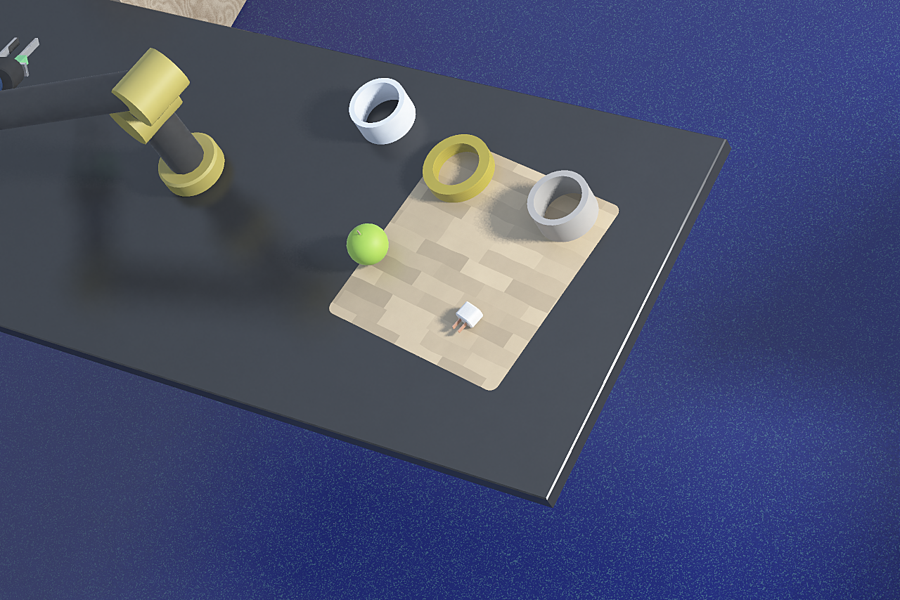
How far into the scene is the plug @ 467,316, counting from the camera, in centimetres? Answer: 397 centimeters
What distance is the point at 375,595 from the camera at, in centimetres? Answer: 475 centimeters
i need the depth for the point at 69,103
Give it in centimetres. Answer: 407 centimeters
